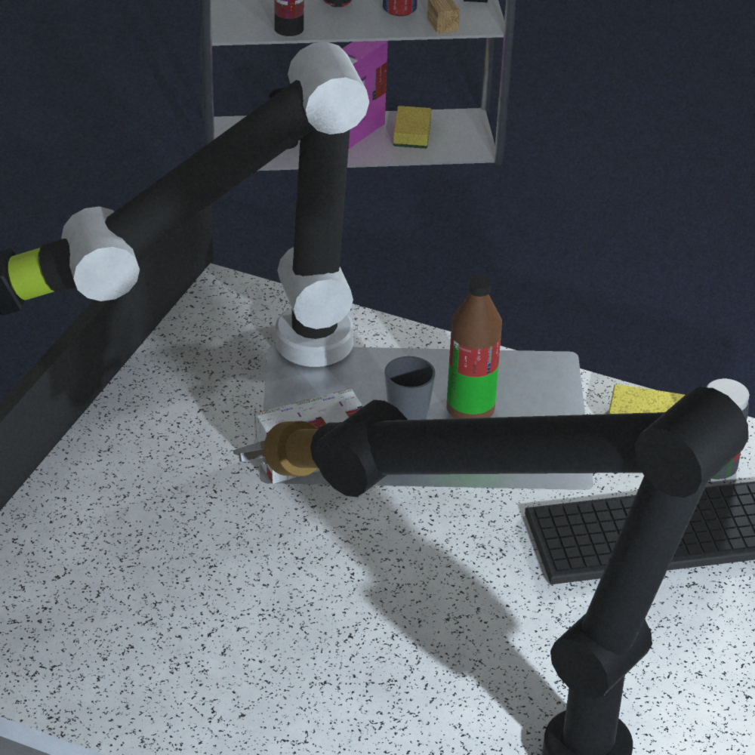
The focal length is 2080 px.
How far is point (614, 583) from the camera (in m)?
2.133
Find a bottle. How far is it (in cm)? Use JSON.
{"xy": [474, 353], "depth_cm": 273.0}
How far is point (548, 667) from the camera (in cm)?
246.6
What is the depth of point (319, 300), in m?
2.822
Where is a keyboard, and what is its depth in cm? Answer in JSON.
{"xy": [599, 522], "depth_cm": 264.1}
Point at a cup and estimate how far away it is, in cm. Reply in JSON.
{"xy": [410, 386], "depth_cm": 276.8}
